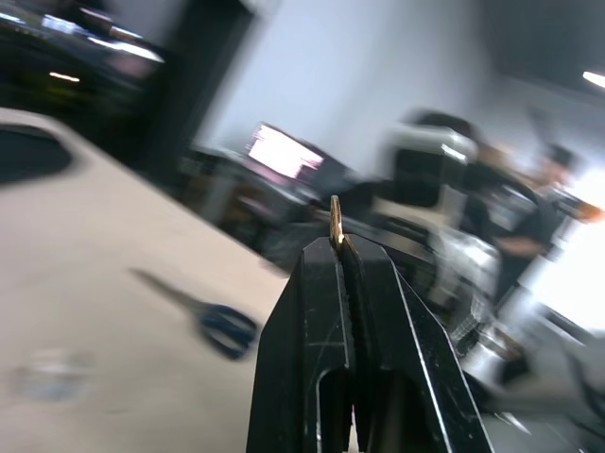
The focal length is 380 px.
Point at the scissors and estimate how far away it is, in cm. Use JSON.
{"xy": [228, 329], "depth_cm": 42.2}
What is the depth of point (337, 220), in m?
0.103
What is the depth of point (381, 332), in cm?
6.1
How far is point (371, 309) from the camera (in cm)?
6.4
